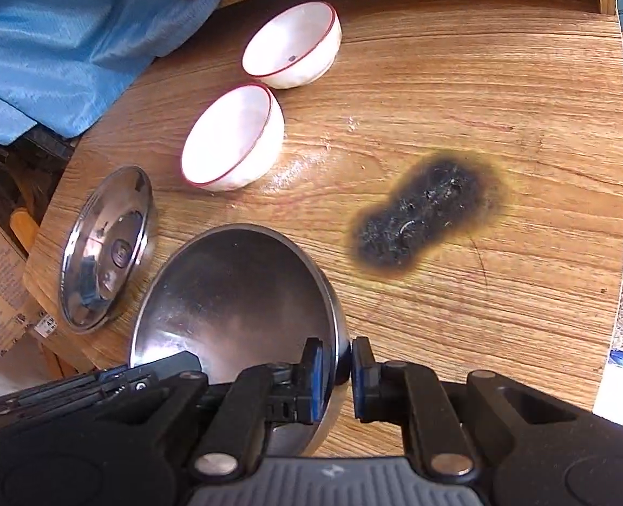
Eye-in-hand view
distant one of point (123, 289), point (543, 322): point (123, 289)
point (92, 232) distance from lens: 38 centimeters
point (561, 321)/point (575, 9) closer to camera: point (561, 321)
